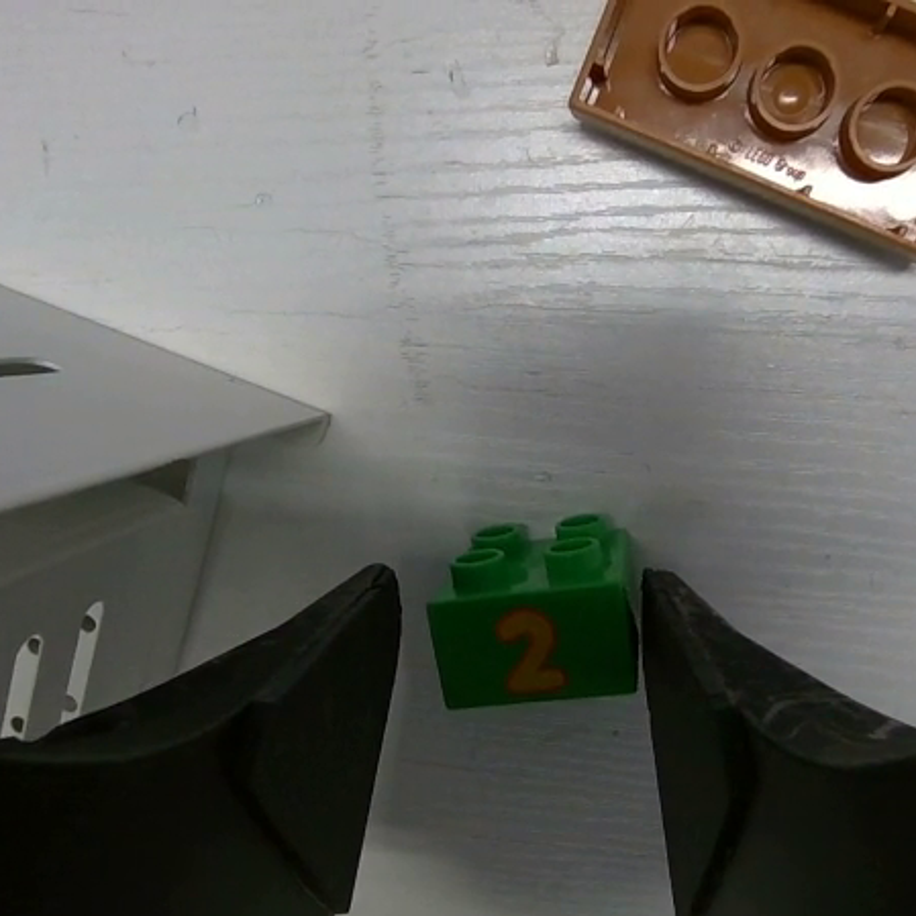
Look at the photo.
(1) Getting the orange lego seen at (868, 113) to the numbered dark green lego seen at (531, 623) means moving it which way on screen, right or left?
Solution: left
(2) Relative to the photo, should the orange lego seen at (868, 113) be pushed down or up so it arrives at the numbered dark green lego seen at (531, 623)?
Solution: down
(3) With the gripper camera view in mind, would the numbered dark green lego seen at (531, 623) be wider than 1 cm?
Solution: Yep.
